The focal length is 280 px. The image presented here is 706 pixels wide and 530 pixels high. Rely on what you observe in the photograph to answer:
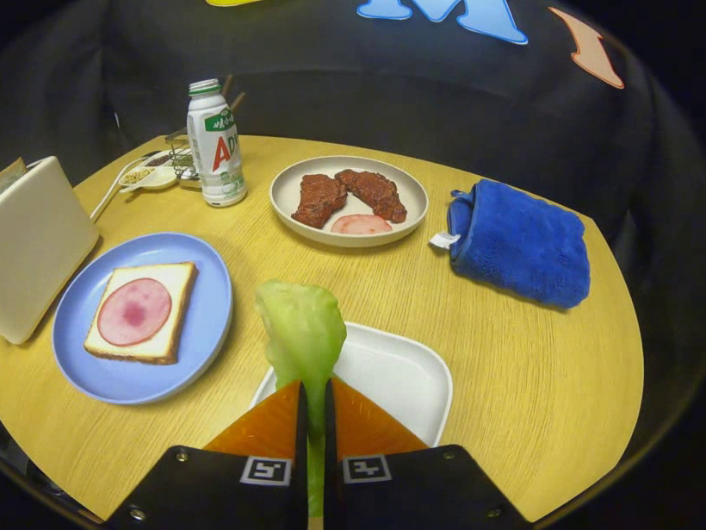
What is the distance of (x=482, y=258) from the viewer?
0.28m

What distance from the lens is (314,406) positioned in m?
0.12

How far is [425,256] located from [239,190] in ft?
0.92

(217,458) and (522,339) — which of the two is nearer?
(217,458)

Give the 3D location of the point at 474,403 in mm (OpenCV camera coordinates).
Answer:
(114, 139, 200)

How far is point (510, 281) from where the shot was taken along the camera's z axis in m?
0.28

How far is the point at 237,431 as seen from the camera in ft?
0.27

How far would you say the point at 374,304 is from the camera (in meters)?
0.28

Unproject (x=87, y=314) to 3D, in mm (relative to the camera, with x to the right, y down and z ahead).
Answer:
(-293, 65, 196)

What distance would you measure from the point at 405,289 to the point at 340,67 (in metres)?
0.55

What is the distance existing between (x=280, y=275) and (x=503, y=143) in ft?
1.76

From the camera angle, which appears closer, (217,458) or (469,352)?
(217,458)

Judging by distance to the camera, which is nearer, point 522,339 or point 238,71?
point 522,339

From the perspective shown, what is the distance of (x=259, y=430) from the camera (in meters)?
0.08

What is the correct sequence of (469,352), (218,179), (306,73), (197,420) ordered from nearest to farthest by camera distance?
(197,420) → (469,352) → (218,179) → (306,73)

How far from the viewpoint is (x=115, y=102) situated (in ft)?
1.59

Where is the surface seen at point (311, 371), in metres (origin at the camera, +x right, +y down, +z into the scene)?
(-0.021, 0.066, 0.137)

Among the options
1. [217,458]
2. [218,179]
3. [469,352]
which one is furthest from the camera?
[218,179]

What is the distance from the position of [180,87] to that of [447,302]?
904 millimetres

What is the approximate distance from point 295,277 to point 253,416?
204mm

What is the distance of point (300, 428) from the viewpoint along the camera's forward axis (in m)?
0.09

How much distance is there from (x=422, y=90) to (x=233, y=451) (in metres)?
0.65

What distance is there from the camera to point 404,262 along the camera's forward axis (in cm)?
32.1
